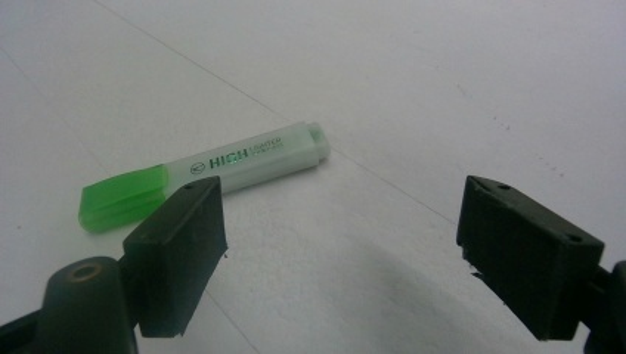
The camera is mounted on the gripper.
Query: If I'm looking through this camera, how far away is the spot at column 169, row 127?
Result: It's 20cm away.
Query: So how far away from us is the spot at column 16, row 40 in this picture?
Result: Depth: 28cm.
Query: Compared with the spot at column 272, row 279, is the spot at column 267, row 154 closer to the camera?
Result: no
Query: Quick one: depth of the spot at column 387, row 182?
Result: 16cm, roughly.
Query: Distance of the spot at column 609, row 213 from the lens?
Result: 14cm, roughly.
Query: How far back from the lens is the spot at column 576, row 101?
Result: The spot at column 576, row 101 sits about 18cm away.
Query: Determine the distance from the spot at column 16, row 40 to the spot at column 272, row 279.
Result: Approximately 33cm.
